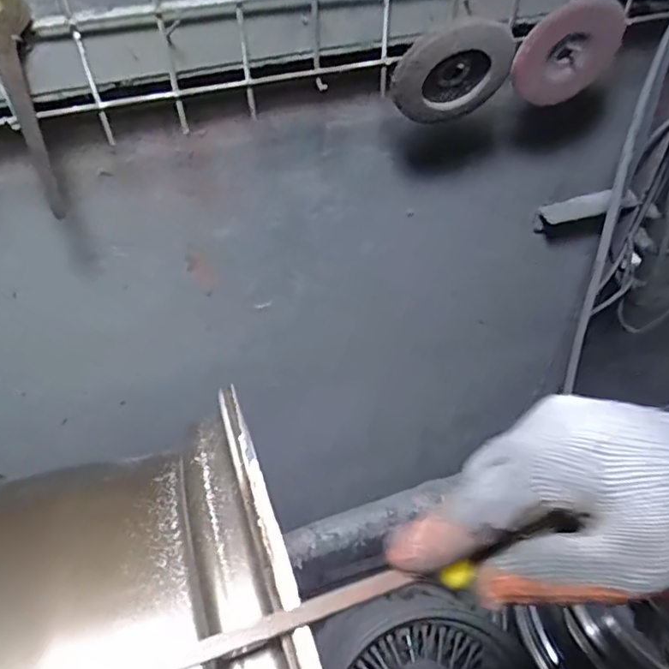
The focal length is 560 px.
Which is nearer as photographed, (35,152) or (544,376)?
(35,152)

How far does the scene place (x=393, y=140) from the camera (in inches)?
21.72

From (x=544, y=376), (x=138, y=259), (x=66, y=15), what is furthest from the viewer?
(x=544, y=376)

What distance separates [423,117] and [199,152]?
7.85 inches

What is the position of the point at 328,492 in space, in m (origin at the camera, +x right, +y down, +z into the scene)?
(-0.010, 0.268, 0.945)

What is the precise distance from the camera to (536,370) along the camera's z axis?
895 mm

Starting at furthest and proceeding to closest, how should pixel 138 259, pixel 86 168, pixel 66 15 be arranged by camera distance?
pixel 138 259 → pixel 86 168 → pixel 66 15

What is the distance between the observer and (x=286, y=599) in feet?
0.77

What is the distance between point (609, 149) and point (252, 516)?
602 millimetres

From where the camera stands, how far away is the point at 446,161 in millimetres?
587

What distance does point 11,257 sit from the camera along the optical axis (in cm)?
52.0

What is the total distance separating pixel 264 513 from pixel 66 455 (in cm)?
54.4

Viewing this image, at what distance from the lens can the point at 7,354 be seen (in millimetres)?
591

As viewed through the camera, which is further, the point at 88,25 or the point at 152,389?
the point at 152,389

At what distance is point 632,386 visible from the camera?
1.19 metres

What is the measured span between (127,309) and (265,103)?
10.35 inches

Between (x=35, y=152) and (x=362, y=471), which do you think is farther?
(x=362, y=471)

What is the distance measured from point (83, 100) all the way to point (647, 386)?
1.18 meters

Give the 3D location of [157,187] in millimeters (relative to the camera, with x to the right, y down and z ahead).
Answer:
(-162, -135, 517)

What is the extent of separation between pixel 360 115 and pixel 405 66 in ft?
0.32

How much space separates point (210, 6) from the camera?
1.265 ft

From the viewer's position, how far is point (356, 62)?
1.431ft

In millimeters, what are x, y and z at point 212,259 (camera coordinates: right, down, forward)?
(-128, -78, 593)
